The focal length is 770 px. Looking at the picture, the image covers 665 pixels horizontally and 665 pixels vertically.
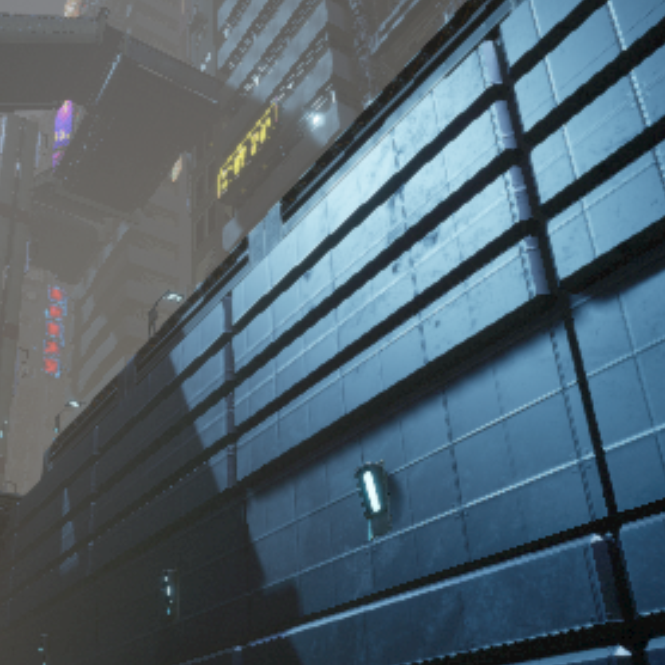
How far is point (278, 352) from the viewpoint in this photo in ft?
38.8

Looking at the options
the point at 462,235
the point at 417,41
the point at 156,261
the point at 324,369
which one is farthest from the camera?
the point at 156,261

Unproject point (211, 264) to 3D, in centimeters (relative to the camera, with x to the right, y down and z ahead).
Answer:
(-665, -345, 4215)

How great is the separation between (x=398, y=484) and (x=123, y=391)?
10.4 metres

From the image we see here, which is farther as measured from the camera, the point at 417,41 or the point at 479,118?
the point at 417,41

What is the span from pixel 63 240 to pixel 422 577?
177 feet

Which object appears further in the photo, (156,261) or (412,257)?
(156,261)

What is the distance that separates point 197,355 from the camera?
13797 millimetres

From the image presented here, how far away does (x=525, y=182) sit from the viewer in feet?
27.9

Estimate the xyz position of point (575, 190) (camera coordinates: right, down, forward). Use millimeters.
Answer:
(2331, -1318, 7857)

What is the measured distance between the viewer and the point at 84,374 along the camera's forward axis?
187 ft

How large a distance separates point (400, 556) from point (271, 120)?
30196 millimetres

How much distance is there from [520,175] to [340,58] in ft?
88.8

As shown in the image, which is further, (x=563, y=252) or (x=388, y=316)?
(x=388, y=316)

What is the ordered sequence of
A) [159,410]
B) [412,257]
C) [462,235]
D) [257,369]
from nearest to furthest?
[462,235] < [412,257] < [257,369] < [159,410]

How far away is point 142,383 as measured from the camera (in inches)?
615

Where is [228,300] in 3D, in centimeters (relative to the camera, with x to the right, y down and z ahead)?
(-184, -49, 1347)

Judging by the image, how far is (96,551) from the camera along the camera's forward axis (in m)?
15.4

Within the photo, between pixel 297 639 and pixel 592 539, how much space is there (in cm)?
438

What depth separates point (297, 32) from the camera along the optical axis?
123ft

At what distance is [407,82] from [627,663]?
8554mm

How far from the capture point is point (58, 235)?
56473 mm

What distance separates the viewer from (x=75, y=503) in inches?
678
